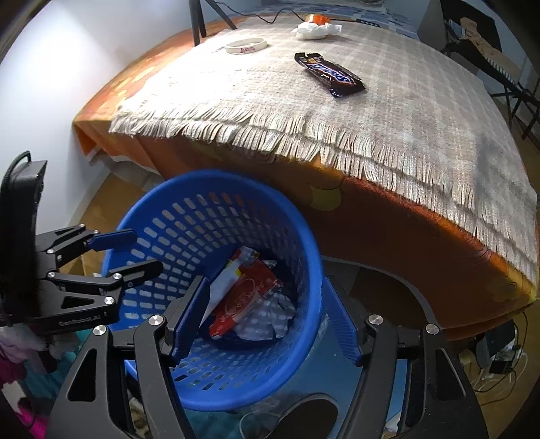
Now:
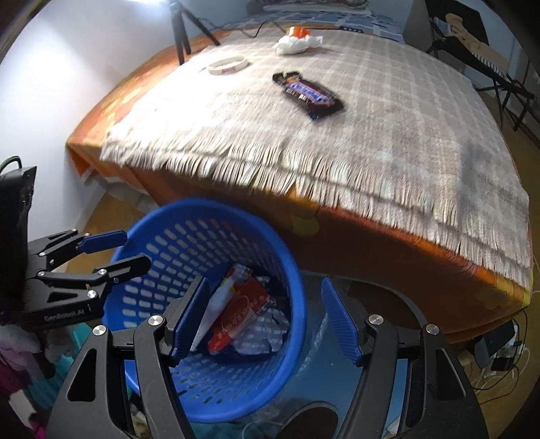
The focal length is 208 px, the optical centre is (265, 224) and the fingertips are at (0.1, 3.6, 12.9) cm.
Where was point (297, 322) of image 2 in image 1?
[314, 302]
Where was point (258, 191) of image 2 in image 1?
[281, 158]
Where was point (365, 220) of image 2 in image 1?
[389, 193]
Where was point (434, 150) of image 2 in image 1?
[451, 137]
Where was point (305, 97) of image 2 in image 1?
[328, 75]
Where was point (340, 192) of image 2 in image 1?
[364, 165]
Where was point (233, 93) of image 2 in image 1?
[253, 70]
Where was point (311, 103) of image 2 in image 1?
[333, 81]
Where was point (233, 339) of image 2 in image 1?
[237, 323]
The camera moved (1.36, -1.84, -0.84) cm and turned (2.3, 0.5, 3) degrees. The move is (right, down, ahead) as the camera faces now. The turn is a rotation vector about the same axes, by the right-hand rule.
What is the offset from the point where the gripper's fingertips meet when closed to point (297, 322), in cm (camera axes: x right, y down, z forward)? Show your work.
Same point in image 1: (314, 302)
Lens distortion: small
Corrected for the turn = (314, 302) rotated by (-2.3, -0.5, -3) degrees = (317, 309)
Disparity in x = 317 - 297 = 20 px
Pixels from centre = 317 - 265 = 52 px
Depth = (focal length * move right - pixels from centre * move ahead) / disparity = (208 * 1.36 - 52 * (-0.84)) / 20 = (282.88 - (-43.68)) / 20 = 326.56 / 20 = 16.3 cm
Right of the camera ≈ 2.8 cm
Down from the camera ≈ 8.4 cm
Offset = (right, down, depth) - fingertips = (2.8, 8.4, 16.3) - (0.1, 3.6, 12.9) = (2.7, 4.8, 3.4) cm
If I closed now, would that point be between the fingertips? no
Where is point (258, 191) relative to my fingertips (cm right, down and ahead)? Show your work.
Same point in image 1: (281, 158)
Lens distortion: too large to triangulate
Depth by eye ≈ 16.4 cm
Right of the camera = (x - centre x) * depth / focal length = (258 - 265) * 16.4 / 208 = -0.6 cm
Down from the camera = (y - centre y) * depth / focal length = (191 - 224) * 16.4 / 208 = -2.6 cm
Offset = (right, down, depth) - fingertips = (-0.6, -2.6, 16.4) - (0.1, 3.6, 12.9) = (-0.7, -6.2, 3.5) cm
If I closed now, would that point be between the fingertips? no
